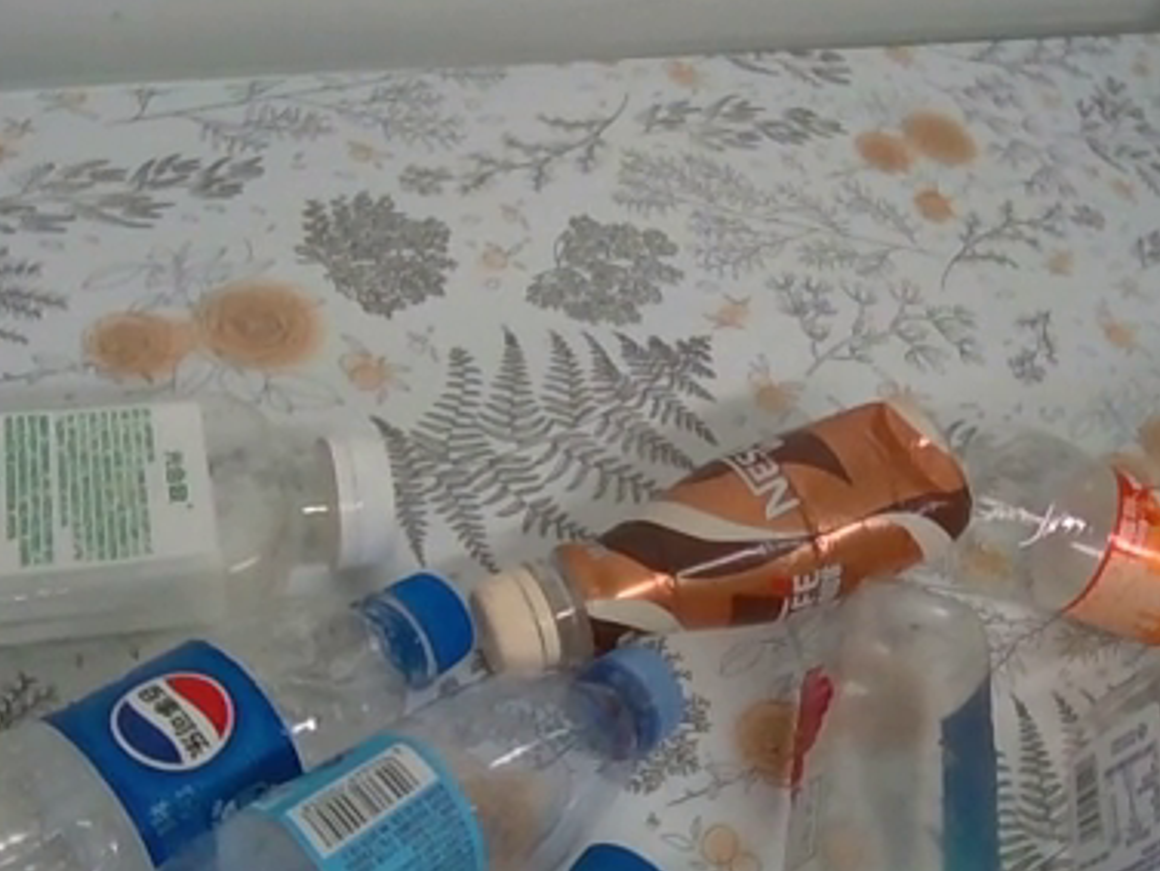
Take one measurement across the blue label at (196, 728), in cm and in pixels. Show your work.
True size ~ 3.9 cm
Edge pixels: (112, 785), (258, 688)
Size in pixels = sqrt((258 - 112)**2 + (785 - 688)**2) = 175 px
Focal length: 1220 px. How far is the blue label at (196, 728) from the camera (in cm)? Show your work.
Distance from the camera = focal length * true size / size in pixels = 1220 * 3.9 / 175 = 27.2 cm
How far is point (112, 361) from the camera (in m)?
0.400
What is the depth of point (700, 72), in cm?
58.6
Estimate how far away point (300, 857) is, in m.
0.259
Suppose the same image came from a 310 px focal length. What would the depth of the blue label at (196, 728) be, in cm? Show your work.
Distance from the camera = focal length * true size / size in pixels = 310 * 3.9 / 175 = 6.9 cm
